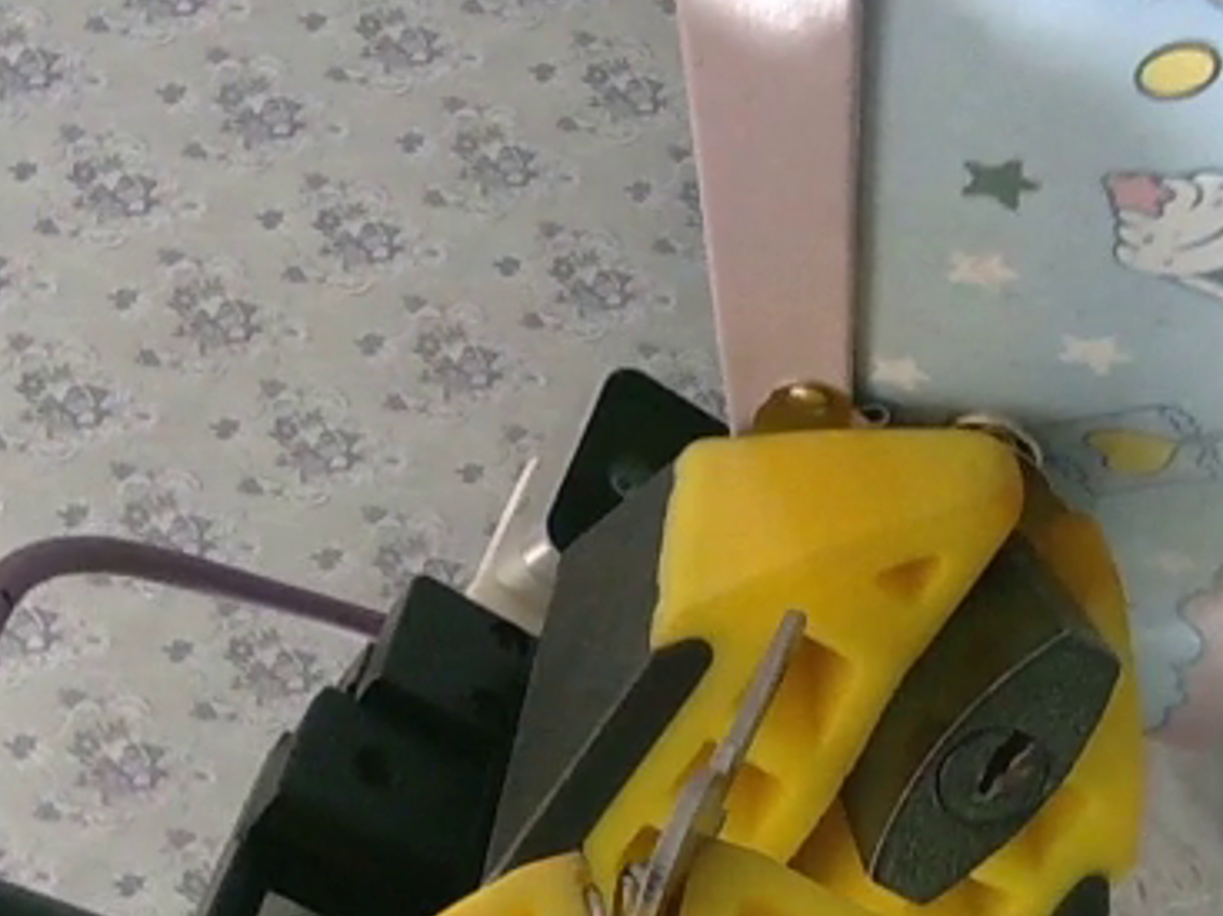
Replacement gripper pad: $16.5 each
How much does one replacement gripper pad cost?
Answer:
$16.5
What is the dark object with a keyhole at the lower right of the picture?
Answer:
It looks like a padlock.
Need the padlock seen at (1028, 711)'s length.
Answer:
0.034m.
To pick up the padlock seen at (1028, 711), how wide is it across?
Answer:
0.018m.
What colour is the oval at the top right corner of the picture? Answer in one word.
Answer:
Yellow
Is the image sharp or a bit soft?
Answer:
A bit soft
